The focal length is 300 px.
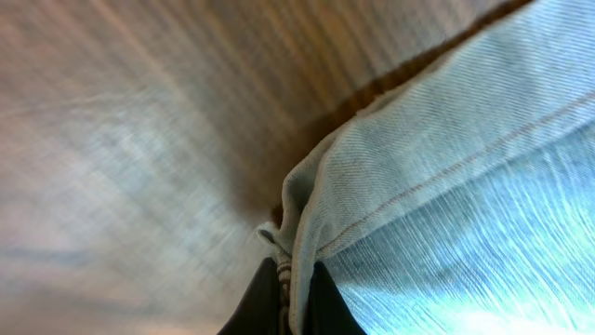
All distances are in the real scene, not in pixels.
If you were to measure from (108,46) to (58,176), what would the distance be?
0.043 m

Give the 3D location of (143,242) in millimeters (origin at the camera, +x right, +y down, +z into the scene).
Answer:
(-51, 24, 99)

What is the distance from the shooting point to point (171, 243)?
0.099 m

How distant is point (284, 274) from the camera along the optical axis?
0.272ft

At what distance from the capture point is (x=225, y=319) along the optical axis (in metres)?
0.113

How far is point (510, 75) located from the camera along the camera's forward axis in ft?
0.251

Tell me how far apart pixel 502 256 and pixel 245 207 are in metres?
0.086

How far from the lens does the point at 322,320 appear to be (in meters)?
0.060

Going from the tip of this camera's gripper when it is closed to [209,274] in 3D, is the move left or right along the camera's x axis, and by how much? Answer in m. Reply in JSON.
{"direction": "left", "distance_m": 0.030}

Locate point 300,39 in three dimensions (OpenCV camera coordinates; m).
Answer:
(0.001, -0.032, 0.075)

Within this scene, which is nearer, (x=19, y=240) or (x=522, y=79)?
(x=522, y=79)

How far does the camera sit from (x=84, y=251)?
10.1 cm

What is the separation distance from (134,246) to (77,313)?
4.2 cm

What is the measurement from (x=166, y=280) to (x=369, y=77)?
0.309 ft

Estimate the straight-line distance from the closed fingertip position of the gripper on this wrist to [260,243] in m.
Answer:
0.015

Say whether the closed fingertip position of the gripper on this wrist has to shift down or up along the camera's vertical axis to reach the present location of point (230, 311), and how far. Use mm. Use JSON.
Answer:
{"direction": "down", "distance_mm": 19}

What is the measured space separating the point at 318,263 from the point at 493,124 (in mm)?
62

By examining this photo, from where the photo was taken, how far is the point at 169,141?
0.085m

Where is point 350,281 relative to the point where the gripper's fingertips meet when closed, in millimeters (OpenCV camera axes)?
(18, 4, 5)

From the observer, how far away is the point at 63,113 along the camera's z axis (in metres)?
0.082

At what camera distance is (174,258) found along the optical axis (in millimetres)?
102

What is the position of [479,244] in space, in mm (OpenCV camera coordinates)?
(58, 24, 97)

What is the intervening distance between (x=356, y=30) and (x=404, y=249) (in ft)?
0.220

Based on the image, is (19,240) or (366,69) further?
(19,240)
